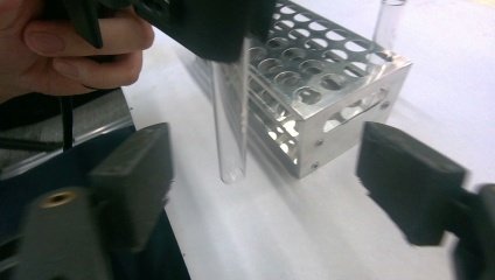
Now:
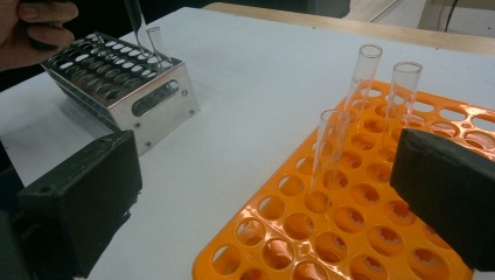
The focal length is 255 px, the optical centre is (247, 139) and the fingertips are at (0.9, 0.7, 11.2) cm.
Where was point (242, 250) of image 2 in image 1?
out of view
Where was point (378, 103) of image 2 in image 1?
out of view
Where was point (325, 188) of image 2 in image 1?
out of view
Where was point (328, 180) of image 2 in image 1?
out of view
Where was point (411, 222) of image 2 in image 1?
out of view
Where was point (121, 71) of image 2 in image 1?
[306, 54]
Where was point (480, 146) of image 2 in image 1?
out of view
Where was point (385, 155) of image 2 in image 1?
out of view
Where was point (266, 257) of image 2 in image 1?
out of view
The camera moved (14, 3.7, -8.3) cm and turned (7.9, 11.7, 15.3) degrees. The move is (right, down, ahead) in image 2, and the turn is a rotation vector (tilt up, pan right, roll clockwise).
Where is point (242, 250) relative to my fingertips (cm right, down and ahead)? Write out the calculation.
In image 1: out of view, so can't triangulate
Estimated depth ≈ 15.6 cm
Right of the camera = (x - centre x) × depth / focal length = (242 - 247) × 15.6 / 255 = -0.3 cm
Down from the camera = (y - centre y) × depth / focal length = (250 - 139) × 15.6 / 255 = 6.8 cm
From the fingertips = (right, down, depth) - fingertips = (-0.3, 6.8, 15.6) - (0.9, 0.7, 11.2) = (-1.2, 6.1, 4.4) cm
If I closed now, would that point be between the fingertips? no
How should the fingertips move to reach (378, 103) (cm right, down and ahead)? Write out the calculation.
In image 1: out of view, so can't triangulate
Estimated depth ≈ 23.2 cm
Right of the camera ≈ 12.1 cm
Down from the camera ≈ -3.4 cm
From the fingertips = (right, down, depth) - fingertips = (12.1, -3.4, 23.2) - (0.9, 0.7, 11.2) = (11.2, -4.1, 12.0) cm
If I closed now, would that point be between the fingertips? no
